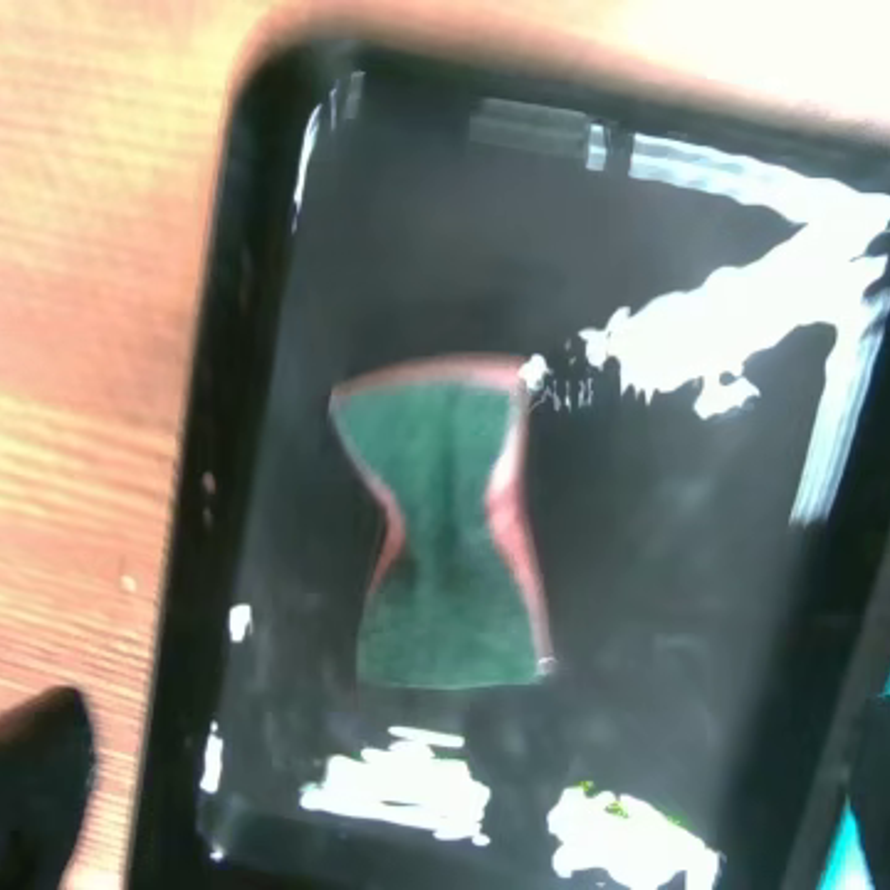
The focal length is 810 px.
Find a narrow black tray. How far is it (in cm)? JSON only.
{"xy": [466, 206], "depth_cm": 22.9}
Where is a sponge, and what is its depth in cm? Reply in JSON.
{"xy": [428, 416], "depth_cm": 21.0}
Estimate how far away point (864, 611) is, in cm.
24.3
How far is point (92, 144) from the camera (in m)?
0.235
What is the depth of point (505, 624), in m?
0.221
